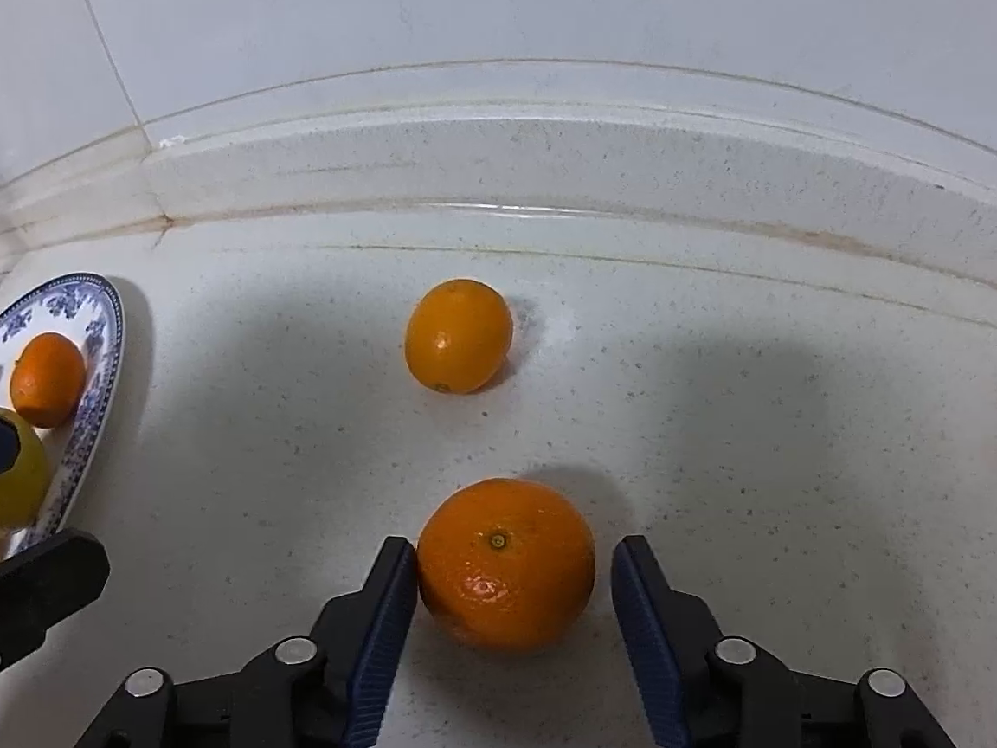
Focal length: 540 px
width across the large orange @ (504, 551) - 3.7 centimetres
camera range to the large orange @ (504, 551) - 10.3 centimetres
